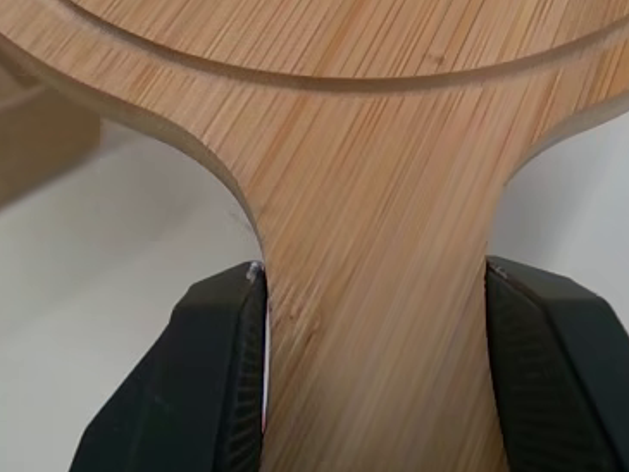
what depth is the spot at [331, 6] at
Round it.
The depth is 0.12 metres.
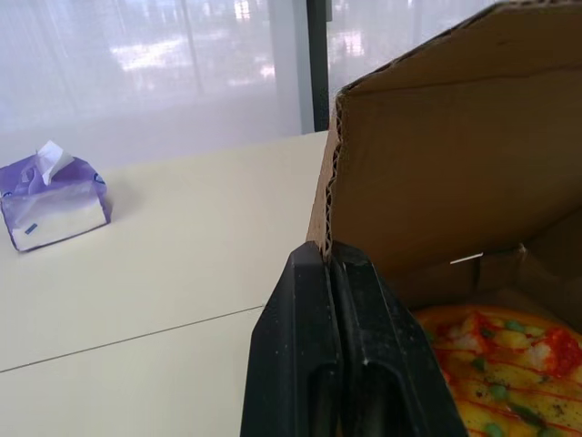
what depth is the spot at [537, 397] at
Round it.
The depth is 0.20 metres.
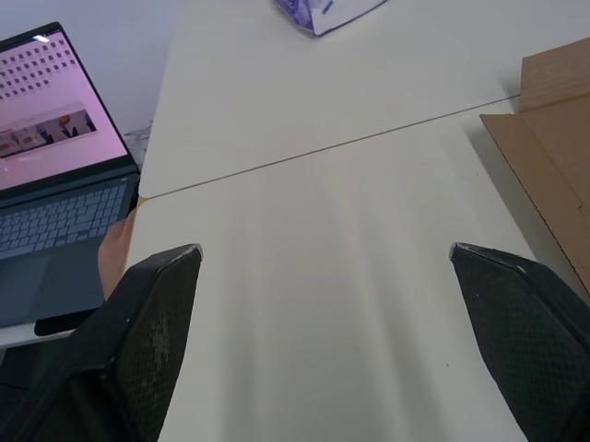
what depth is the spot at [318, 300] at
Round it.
The depth is 0.22 metres.
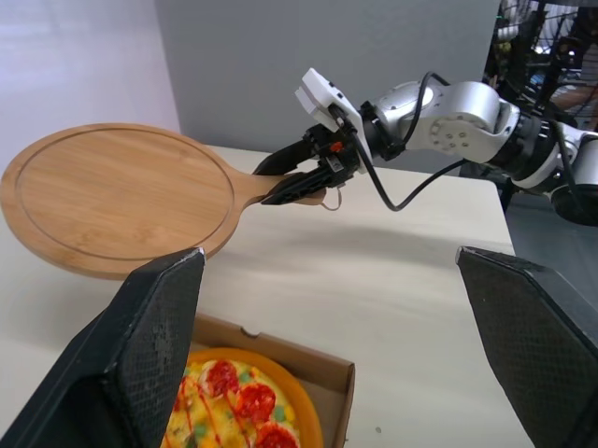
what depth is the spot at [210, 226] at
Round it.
The depth is 0.31 metres.
